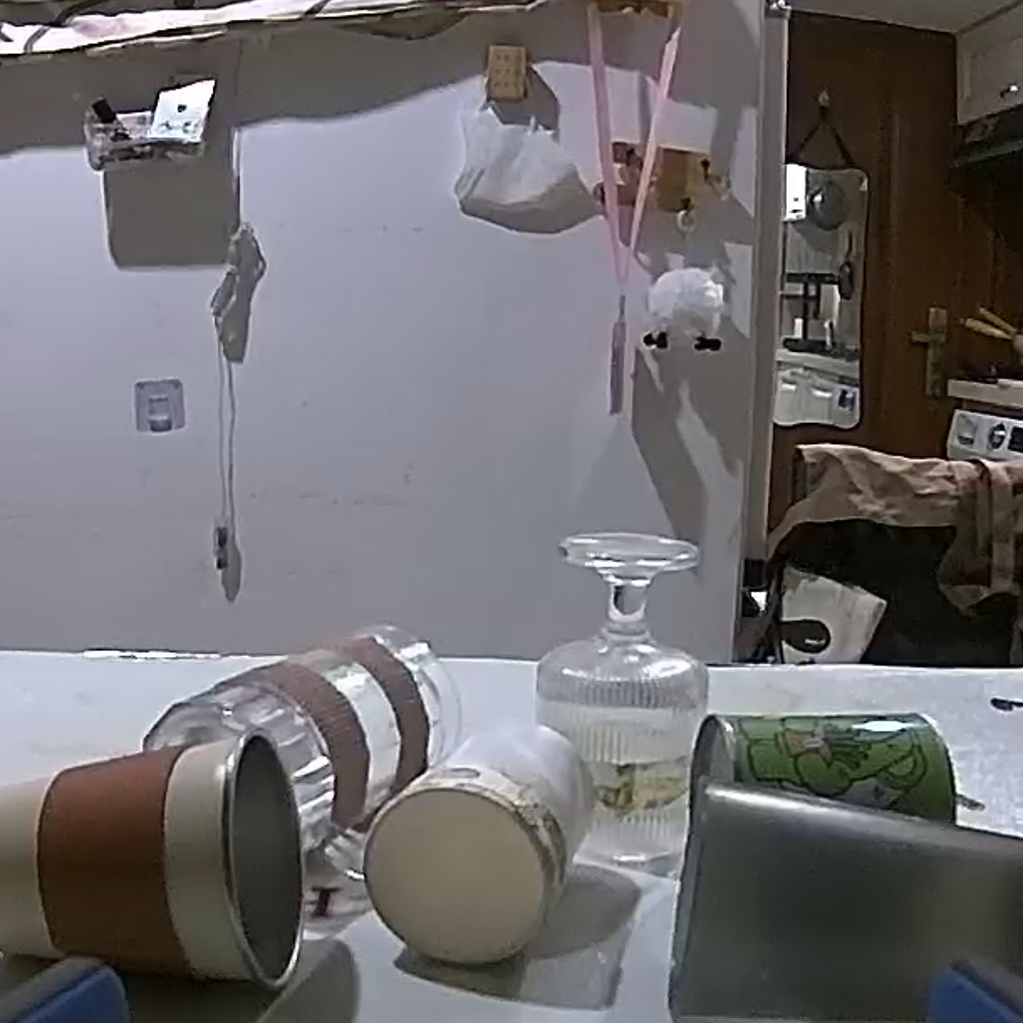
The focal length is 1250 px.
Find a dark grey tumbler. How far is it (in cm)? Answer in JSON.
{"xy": [849, 899], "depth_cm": 35.5}
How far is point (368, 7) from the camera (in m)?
1.183
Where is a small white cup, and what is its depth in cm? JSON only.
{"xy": [480, 866], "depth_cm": 39.6}
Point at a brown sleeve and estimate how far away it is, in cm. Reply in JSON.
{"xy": [128, 861], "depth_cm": 35.1}
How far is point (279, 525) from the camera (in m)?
1.355
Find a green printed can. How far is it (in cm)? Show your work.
Position in the image: (832, 757)
Edge pixels: (706, 733), (953, 773)
Span in the image = √((953 - 706)² + (773 - 733)²) = 250 px
Real span ≈ 8.9 cm
Distance = focal length · real span / span in the image = 1250 · 8.9 / 250 = 44.5 cm
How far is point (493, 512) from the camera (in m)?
1.365
